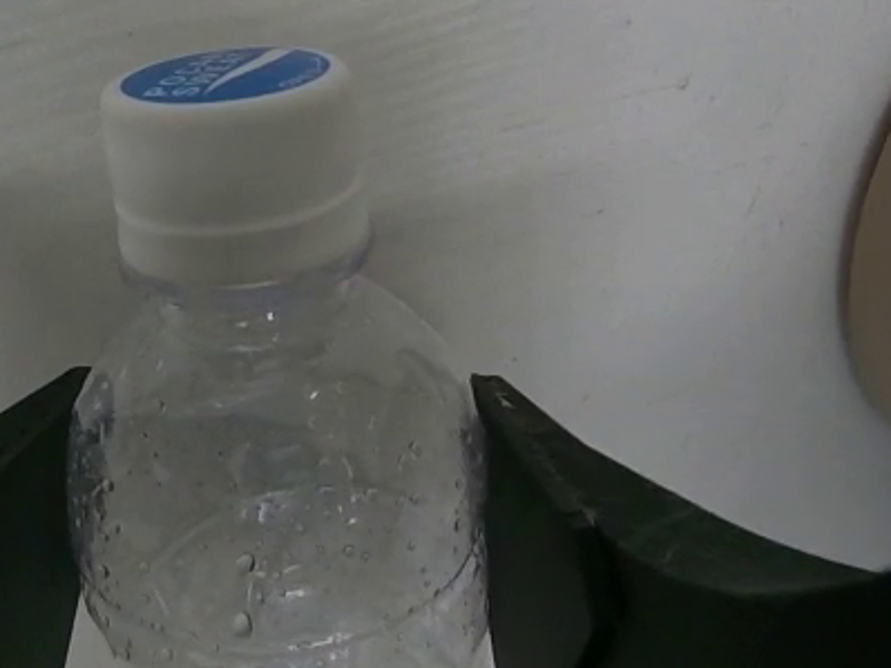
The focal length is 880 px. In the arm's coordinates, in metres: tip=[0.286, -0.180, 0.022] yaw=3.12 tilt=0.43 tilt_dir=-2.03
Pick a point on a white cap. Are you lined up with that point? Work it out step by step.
White cap: at (231, 135)
Where the gripper would land: (284, 393)
Gap right in the picture ≈ -0.008 m
Gap up in the picture ≈ 0.053 m
Picture right, in the arm's axes = (cos(yaw), sin(yaw)) = (cos(3.12), sin(3.12)) = (-1.000, 0.022)
Picture up, in the arm's axes = (-sin(yaw), cos(yaw)) = (-0.022, -1.000)
Move = gap right * picture right + gap up * picture up = -0.008 * (-1.000, 0.022) + 0.053 * (-0.022, -1.000) = (0.007, -0.053) m
Target = tip + move = (0.286, -0.180) + (0.007, -0.053) = (0.293, -0.233) m
Distance to move = sqrt(0.007^2 + (-0.053)^2) = 0.053 m
Lined up (within 0.02 m)? 0.053 >= 0.02, so no
